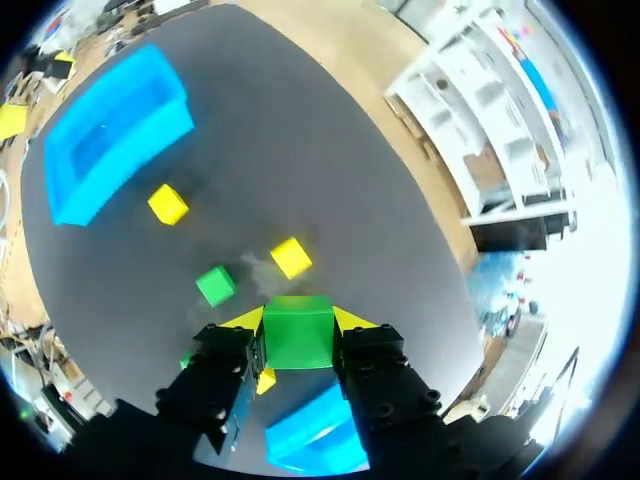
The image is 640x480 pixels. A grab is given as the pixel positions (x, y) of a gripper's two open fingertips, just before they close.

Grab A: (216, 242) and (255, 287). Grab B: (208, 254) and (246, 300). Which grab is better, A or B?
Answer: B

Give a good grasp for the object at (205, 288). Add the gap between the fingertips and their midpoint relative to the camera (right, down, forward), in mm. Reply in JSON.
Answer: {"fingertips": [[200, 295], [237, 271]], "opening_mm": 53, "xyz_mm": [-98, 56, 215]}

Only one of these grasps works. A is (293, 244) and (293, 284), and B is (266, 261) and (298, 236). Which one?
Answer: B

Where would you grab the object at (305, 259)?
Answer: [[269, 270], [307, 244]]

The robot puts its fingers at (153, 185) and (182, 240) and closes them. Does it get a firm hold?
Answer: Yes

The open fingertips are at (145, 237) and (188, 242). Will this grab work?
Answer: No

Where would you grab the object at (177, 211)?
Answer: [[156, 222], [187, 190]]

